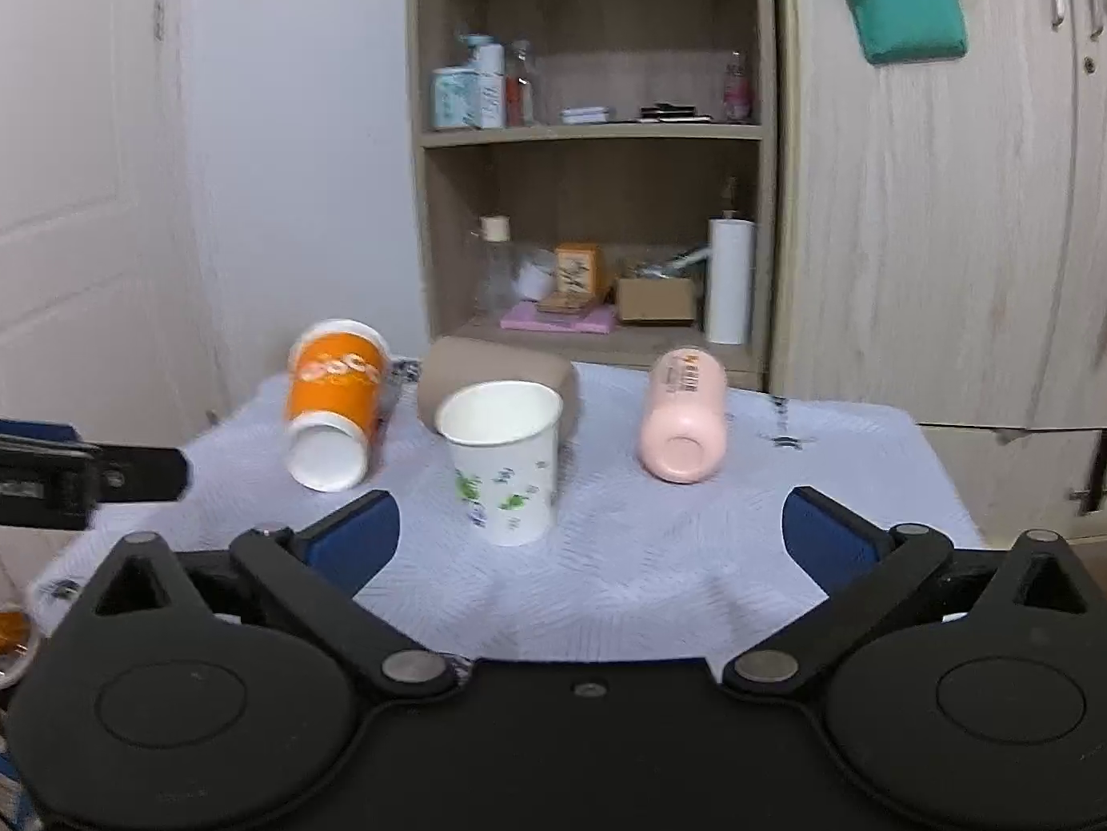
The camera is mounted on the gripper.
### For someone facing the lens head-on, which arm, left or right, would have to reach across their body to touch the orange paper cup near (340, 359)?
left

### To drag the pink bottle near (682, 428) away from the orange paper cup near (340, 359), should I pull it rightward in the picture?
yes

